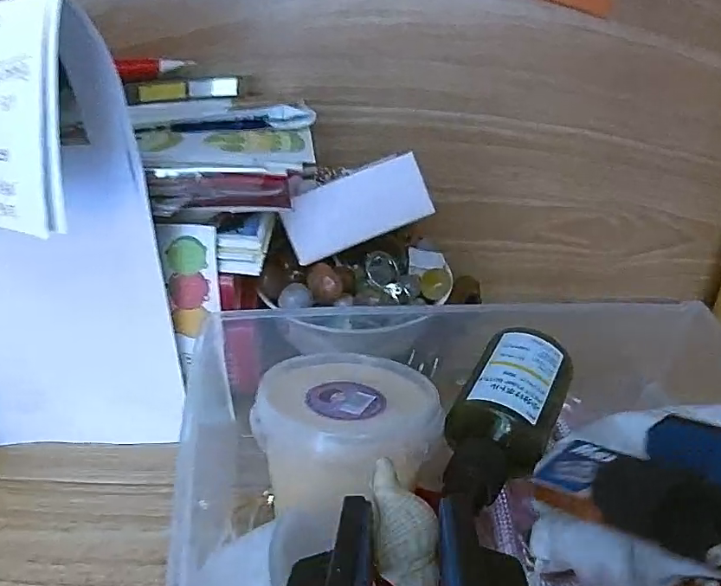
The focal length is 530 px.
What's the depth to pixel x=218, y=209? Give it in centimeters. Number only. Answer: 21.6
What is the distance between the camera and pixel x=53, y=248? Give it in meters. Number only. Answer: 0.191
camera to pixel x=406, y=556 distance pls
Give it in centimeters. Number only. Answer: 10.9
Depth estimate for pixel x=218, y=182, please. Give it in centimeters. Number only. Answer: 20.3
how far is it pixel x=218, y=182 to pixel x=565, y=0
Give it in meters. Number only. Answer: 0.227
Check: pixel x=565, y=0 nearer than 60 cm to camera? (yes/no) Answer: yes
